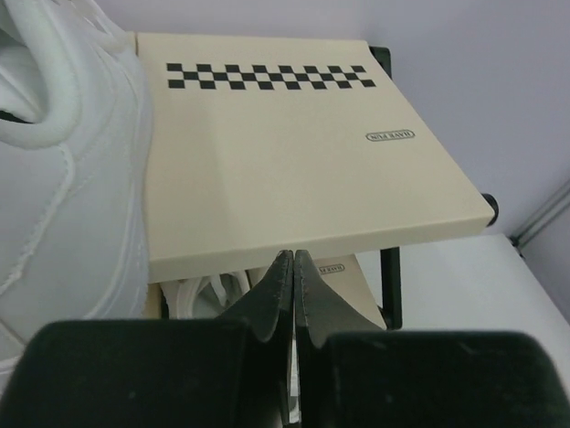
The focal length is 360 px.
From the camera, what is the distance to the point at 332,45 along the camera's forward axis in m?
0.362

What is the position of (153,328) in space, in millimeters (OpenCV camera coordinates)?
(-13, 11, 34)

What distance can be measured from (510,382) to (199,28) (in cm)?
37.3

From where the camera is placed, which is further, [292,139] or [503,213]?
[503,213]

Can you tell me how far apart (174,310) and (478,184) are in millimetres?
598

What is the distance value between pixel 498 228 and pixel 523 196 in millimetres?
111

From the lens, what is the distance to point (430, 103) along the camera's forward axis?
1.580ft

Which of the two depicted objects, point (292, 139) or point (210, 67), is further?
point (210, 67)

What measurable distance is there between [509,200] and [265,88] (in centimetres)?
65.9

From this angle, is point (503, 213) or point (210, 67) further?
point (503, 213)

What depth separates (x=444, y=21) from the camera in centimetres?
38.7

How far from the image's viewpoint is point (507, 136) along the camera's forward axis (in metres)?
0.572

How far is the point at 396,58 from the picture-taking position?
0.409 m

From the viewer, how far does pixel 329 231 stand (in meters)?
0.211

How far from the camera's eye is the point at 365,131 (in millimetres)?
281

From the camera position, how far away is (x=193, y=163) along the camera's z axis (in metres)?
0.232

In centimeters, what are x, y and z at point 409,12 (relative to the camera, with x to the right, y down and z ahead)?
(13.2, -21.2, 37.0)
